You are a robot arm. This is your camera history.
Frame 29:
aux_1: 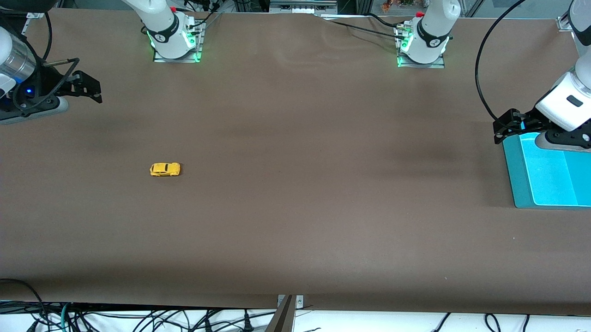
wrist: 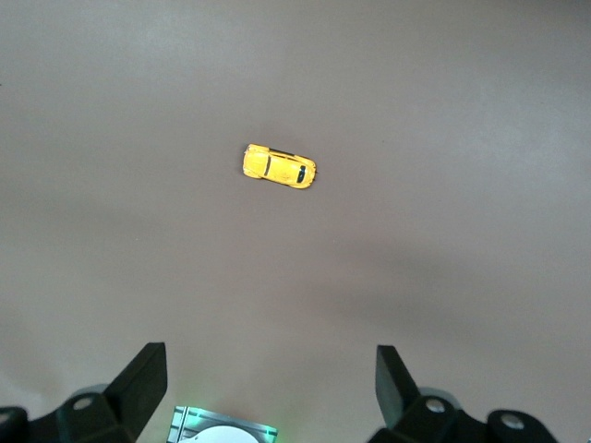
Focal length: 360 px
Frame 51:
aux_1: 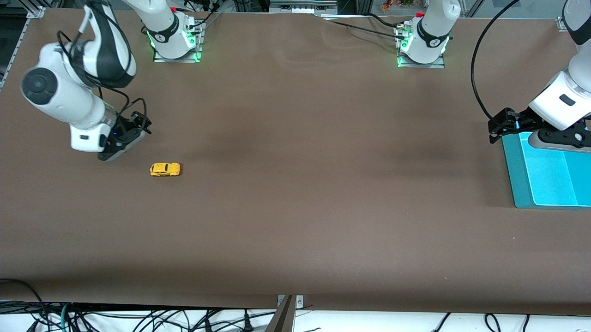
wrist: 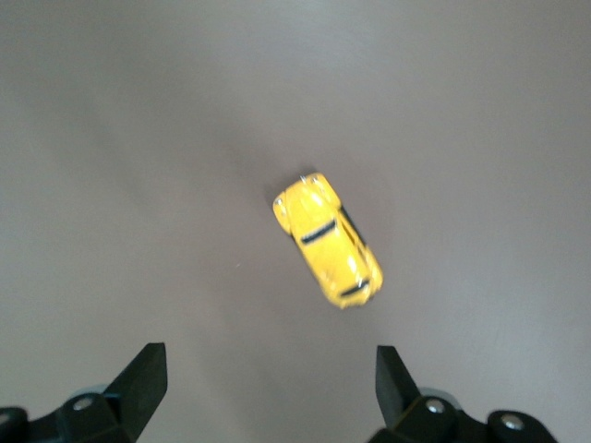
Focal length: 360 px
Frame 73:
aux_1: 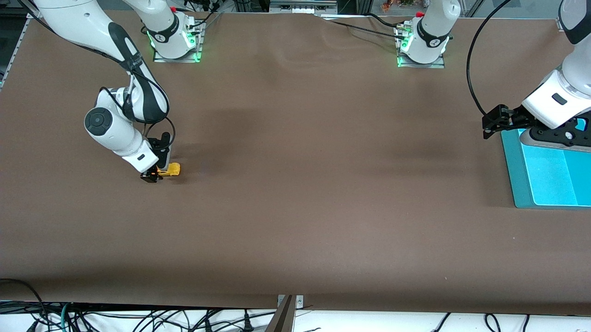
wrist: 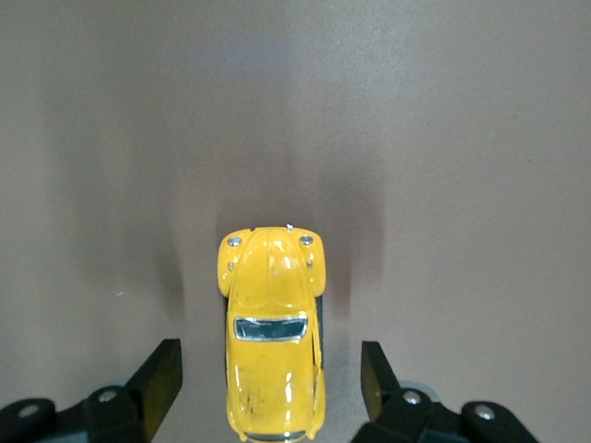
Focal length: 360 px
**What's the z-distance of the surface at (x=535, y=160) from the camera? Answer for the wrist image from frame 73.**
168 millimetres

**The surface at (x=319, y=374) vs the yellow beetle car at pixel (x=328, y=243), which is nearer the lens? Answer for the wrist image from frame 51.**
the yellow beetle car at pixel (x=328, y=243)

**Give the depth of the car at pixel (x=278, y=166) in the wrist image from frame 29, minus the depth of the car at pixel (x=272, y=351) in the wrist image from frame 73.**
365 millimetres

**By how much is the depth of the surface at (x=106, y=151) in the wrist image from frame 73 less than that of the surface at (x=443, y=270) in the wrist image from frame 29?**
418 millimetres

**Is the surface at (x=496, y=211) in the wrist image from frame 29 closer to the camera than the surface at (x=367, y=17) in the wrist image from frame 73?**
no

